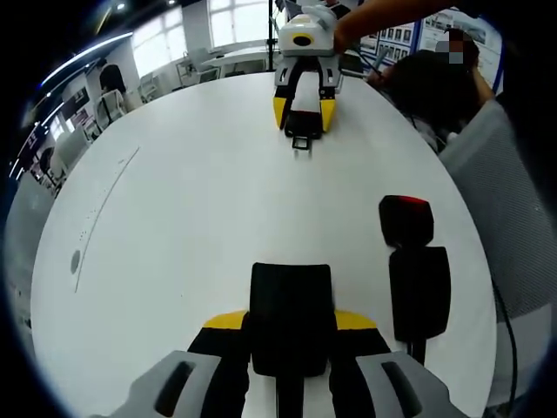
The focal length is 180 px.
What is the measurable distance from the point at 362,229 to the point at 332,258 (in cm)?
4.1

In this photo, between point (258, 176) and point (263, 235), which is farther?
point (258, 176)

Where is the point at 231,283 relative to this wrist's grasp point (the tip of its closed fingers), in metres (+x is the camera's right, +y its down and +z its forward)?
(-0.047, -0.010, 0.021)

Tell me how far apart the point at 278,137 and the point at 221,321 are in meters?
0.231

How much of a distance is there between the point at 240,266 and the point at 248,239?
0.024 m

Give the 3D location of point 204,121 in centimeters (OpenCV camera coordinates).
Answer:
(-15.4, -19.0, 28.5)

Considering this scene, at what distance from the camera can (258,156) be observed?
215mm

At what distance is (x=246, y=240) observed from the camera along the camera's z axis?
0.511 ft

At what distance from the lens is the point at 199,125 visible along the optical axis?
278 mm

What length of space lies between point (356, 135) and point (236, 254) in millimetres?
234

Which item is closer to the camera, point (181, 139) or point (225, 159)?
point (225, 159)

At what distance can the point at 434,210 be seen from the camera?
16.8 centimetres

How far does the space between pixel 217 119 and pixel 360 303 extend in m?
0.350

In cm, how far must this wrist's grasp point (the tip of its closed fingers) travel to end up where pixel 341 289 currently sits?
4.2

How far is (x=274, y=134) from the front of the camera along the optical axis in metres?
0.241

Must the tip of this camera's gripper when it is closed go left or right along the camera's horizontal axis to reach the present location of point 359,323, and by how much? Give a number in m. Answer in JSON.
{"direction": "right", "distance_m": 0.035}

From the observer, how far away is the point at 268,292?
0.098m

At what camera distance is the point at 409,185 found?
188 mm

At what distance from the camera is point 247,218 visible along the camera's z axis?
168 millimetres

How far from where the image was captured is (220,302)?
12.8 centimetres

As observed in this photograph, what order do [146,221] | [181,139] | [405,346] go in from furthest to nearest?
1. [181,139]
2. [146,221]
3. [405,346]

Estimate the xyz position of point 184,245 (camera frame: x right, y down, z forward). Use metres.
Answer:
(-0.097, 0.021, 0.154)

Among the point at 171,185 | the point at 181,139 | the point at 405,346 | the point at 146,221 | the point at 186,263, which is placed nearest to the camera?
the point at 405,346

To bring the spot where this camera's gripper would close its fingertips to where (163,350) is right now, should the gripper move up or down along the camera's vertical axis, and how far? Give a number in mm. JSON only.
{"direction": "down", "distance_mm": 50}

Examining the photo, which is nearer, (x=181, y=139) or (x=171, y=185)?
(x=171, y=185)

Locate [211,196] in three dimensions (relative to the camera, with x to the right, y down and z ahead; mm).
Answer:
(-80, -28, 184)

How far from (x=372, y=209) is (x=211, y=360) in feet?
0.580
